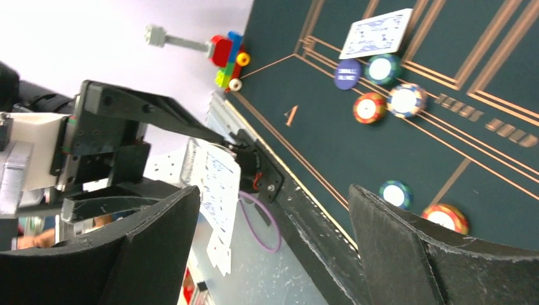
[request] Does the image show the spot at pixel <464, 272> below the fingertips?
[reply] Yes.
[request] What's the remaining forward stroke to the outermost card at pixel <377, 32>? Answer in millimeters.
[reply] It's 294 mm.
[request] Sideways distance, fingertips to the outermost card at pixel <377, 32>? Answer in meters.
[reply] Best guess: 0.142 m to the right.
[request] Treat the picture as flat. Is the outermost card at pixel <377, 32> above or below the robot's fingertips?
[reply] In the picture, the outermost card at pixel <377, 32> is above the robot's fingertips.
